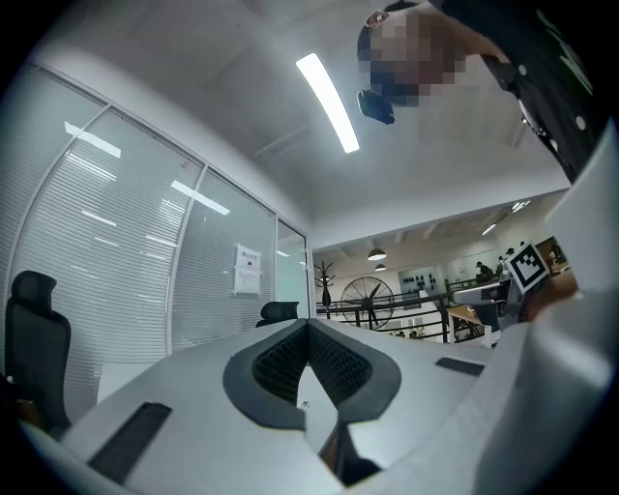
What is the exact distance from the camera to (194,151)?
1006 millimetres

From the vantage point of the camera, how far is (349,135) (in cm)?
134.9

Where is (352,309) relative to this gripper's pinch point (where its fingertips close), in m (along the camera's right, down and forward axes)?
(0.637, 0.810, 1.745)

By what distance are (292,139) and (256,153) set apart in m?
0.71

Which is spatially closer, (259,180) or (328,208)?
(259,180)

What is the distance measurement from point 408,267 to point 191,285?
652.6 cm

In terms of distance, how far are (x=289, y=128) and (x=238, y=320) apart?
255.7 centimetres

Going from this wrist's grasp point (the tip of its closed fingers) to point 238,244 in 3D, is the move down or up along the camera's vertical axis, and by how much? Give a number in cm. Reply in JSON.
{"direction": "up", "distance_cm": 8.1}

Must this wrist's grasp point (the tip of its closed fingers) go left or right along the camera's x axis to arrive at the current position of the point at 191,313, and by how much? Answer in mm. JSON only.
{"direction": "left", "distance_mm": 799}

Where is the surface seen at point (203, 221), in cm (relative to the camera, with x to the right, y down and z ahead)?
(-83.3, -20.6, 104.5)

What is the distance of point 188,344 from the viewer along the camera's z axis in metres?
0.71

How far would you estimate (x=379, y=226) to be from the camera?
2284 mm

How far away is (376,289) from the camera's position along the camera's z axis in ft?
6.14

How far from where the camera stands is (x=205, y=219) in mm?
1066

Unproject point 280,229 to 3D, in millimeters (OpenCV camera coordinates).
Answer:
(-353, -252, 2073)

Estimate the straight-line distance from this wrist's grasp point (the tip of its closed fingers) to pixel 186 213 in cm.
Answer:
126.0

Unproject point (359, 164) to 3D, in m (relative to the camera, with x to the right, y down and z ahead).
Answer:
(1.032, -1.580, 2.488)

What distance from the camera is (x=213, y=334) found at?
0.89 m

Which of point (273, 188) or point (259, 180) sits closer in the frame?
point (259, 180)

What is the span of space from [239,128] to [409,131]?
105.91 inches

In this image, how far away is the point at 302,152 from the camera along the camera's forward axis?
223.3 cm

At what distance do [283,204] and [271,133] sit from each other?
1.15 m

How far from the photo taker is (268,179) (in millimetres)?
1974

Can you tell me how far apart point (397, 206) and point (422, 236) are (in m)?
4.14

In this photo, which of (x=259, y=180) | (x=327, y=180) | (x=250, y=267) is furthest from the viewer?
(x=327, y=180)

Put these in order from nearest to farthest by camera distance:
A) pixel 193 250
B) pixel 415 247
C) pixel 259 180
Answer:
pixel 193 250 < pixel 259 180 < pixel 415 247

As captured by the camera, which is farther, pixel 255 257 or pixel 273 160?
pixel 273 160
